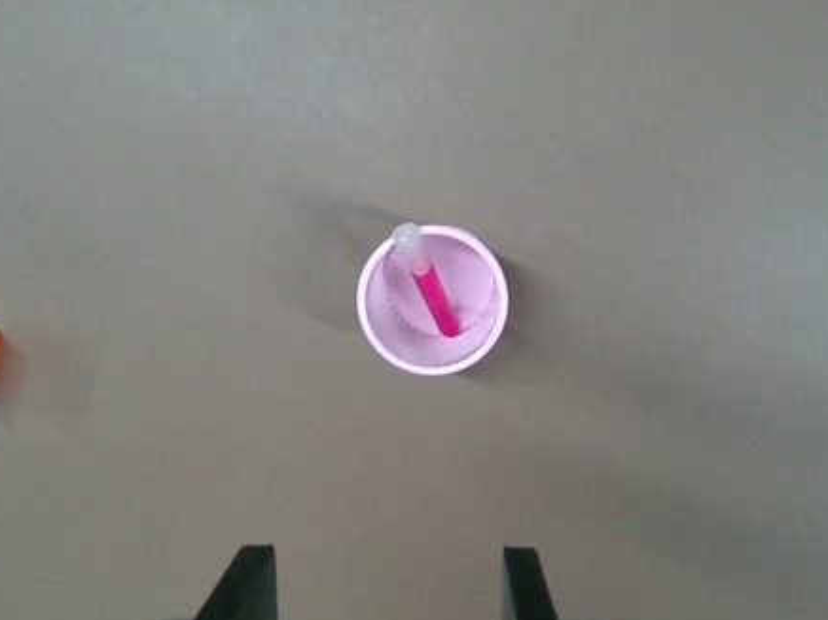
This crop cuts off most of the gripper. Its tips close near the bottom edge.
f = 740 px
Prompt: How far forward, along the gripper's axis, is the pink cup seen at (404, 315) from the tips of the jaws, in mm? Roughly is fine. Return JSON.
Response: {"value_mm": 376}

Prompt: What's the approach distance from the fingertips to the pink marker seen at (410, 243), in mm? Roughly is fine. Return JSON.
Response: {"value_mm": 264}

